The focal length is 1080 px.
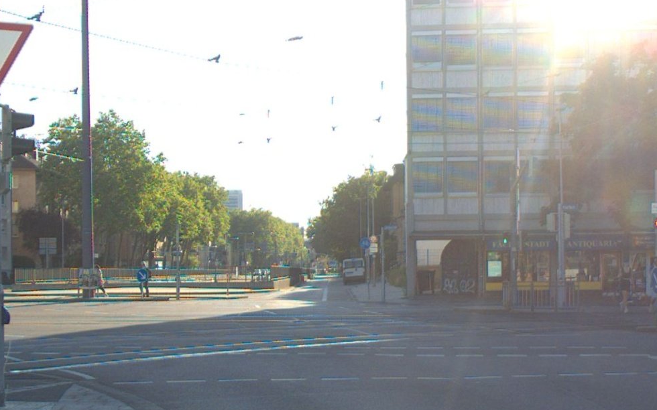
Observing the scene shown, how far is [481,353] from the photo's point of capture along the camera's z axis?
18622 mm

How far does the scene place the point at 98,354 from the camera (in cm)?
1930

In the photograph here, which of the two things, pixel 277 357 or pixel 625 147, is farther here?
pixel 625 147

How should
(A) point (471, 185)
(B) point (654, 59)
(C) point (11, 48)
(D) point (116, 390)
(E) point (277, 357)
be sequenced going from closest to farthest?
(C) point (11, 48), (D) point (116, 390), (E) point (277, 357), (B) point (654, 59), (A) point (471, 185)

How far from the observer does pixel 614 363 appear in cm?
1677

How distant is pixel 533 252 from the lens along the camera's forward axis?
55.4 metres

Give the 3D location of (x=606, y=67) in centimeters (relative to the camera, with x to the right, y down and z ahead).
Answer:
(1253, -590, 4893)

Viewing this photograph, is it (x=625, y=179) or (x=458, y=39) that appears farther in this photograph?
(x=458, y=39)

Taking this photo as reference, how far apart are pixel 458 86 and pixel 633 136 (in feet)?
32.4

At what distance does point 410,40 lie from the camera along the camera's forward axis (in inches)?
2198

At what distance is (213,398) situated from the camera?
12478mm

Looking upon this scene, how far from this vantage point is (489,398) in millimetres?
12644

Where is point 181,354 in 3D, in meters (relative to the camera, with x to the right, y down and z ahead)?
(-2.60, 2.50, 19.05)

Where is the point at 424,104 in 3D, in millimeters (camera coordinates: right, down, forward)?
(4913, -4895, 55548)

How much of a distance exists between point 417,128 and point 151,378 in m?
41.7

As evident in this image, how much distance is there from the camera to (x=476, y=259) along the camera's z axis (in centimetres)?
5904

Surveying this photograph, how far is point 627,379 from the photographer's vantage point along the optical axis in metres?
14.6

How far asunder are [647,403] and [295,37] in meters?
9.50

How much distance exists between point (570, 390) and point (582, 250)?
48826mm

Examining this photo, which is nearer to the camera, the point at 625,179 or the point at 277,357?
the point at 277,357

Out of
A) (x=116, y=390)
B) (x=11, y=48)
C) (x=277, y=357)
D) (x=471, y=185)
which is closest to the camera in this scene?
(x=11, y=48)

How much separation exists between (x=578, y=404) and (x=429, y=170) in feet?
143

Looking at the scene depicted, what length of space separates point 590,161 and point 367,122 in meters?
25.5
